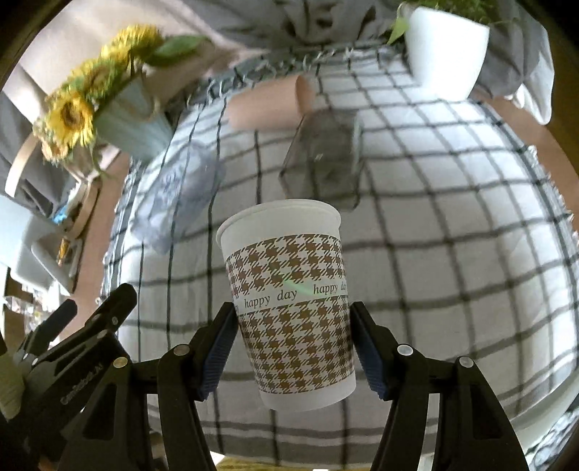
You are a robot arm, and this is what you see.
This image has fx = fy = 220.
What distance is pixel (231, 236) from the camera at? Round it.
10 cm
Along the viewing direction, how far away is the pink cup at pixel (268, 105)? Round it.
23 cm
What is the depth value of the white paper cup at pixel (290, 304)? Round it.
9 cm
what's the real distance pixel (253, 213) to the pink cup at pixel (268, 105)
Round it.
21 cm
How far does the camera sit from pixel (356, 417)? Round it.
14 cm
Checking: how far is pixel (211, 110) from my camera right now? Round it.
34 cm
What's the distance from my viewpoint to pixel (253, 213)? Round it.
10 cm
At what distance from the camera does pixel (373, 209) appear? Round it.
20 cm
